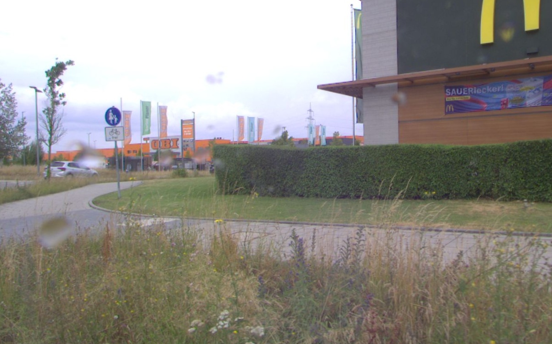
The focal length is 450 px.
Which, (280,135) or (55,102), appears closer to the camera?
(55,102)

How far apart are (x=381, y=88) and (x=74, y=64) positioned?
15.4 metres

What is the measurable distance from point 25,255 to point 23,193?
13.3 m

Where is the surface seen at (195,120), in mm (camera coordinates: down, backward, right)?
(-6758, -62815, -10765)

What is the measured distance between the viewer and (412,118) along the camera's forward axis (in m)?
17.3

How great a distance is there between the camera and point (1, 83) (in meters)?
58.2

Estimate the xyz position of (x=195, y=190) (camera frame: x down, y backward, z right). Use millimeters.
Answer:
(696, -18561, -3171)

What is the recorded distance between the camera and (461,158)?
10389 mm

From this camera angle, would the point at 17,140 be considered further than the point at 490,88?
Yes

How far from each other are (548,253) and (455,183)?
539 centimetres

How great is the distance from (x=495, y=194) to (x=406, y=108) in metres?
7.98

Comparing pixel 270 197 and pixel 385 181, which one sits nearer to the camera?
pixel 385 181

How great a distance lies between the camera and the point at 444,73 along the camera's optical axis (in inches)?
611

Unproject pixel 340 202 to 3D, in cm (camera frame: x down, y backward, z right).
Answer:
(79, -1172, 171)

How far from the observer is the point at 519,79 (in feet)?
48.7

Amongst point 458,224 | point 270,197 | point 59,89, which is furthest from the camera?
point 59,89

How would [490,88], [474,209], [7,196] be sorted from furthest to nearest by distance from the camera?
[7,196] > [490,88] > [474,209]

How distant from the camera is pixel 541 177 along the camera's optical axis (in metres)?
9.33

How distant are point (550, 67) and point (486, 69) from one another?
2076mm

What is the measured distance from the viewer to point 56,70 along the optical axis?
76.8 feet

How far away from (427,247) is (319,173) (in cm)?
711

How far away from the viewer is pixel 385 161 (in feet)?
38.1

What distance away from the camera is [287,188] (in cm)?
1393
